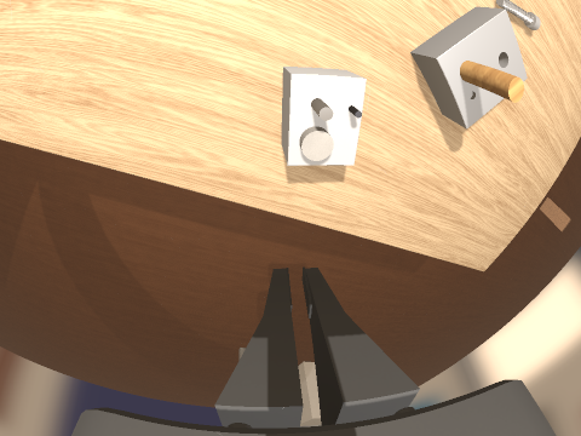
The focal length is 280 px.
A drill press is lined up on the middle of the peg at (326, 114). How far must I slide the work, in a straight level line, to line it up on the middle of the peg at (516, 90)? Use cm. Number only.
13.0
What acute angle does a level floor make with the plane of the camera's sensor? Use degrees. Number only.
38
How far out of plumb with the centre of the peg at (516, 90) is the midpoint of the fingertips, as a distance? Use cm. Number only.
17.6
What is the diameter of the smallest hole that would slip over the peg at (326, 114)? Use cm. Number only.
0.9
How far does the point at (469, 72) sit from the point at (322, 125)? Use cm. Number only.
12.3
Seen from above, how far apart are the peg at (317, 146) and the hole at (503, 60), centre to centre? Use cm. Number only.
18.7
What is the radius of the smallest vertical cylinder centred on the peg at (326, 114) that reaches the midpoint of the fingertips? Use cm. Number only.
5.8
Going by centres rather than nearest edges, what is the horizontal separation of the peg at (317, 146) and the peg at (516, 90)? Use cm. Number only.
14.1
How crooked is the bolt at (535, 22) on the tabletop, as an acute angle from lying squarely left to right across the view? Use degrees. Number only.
4
